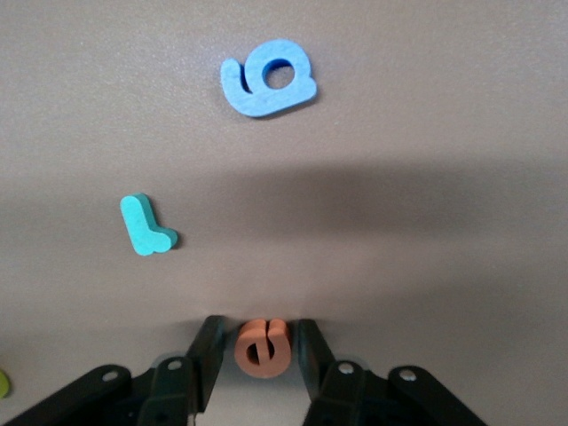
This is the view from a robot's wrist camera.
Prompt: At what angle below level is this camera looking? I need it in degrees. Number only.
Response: 77

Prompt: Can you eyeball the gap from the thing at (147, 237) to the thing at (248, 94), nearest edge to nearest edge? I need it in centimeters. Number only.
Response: 5

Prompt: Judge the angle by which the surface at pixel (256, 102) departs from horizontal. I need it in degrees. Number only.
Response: 3

